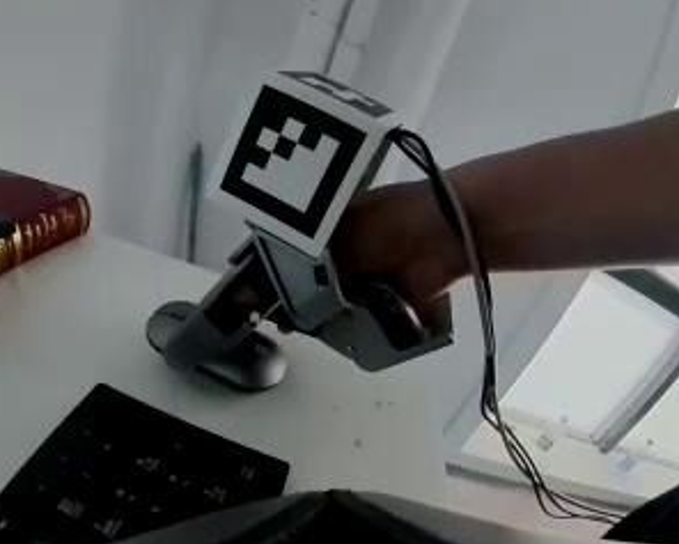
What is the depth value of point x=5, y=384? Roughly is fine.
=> 17 cm
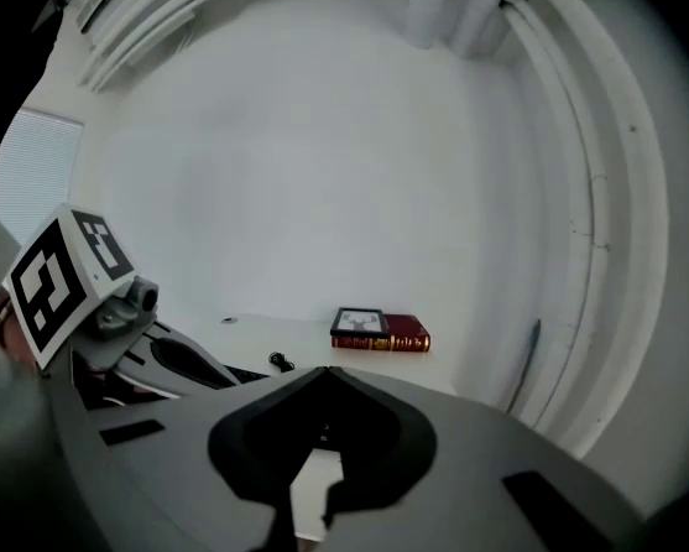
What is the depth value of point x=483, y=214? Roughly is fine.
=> 56 cm
